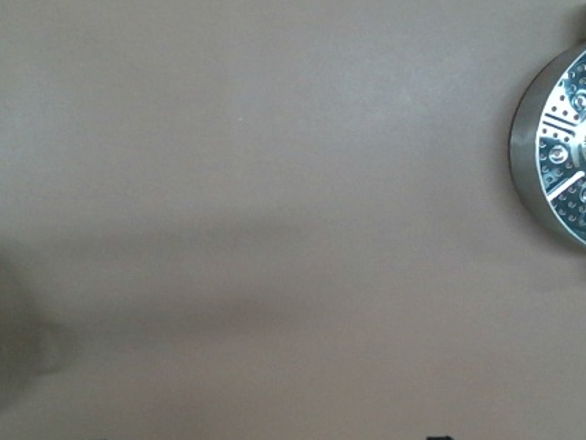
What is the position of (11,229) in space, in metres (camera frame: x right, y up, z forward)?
(-0.338, -0.012, 0.647)

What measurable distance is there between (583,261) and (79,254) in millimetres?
600

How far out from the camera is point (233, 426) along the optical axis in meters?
0.666

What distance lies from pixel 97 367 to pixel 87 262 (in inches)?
5.32

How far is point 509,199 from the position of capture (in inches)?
23.94

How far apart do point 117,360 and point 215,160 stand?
0.280m

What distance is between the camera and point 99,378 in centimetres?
66.8

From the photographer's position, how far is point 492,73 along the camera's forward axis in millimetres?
590

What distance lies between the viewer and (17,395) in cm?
67.8

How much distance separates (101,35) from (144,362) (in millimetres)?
387

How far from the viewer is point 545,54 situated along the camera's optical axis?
1.915ft

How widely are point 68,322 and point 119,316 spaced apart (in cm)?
6.6

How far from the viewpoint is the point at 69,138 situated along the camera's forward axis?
2.058ft

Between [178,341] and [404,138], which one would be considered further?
[178,341]

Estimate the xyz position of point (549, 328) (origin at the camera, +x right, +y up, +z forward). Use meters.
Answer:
(0.309, -0.131, 0.627)

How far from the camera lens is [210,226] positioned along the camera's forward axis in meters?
0.632

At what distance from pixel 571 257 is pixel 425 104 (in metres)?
0.249

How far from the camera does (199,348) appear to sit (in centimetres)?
65.5

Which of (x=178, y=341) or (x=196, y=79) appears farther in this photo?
(x=178, y=341)

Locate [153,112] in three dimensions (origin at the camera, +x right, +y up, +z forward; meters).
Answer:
(-0.158, 0.121, 0.617)
